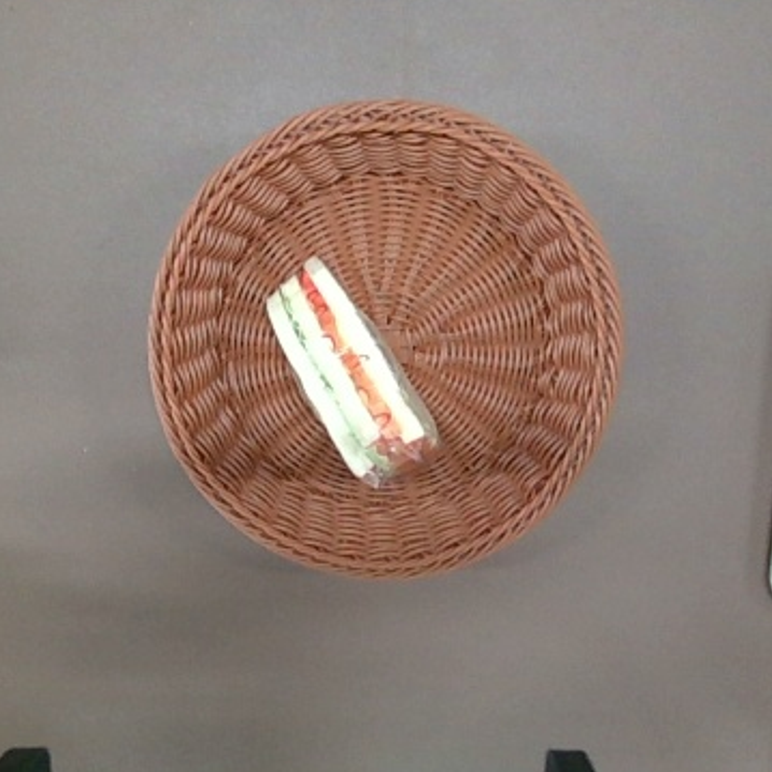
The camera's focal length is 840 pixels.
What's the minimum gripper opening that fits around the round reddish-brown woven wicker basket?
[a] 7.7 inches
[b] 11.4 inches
b

